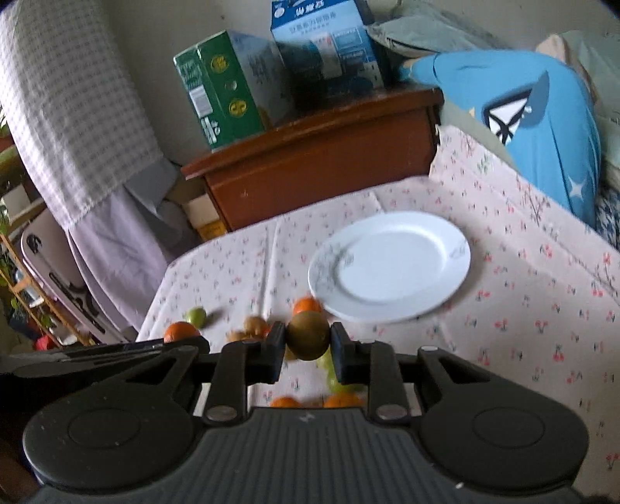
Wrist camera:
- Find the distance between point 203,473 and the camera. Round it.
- Estimated at 4 cm.
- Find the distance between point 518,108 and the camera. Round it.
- Estimated at 21 cm.
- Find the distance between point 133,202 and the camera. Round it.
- Estimated at 60 cm.
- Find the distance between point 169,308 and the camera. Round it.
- Estimated at 44 cm.
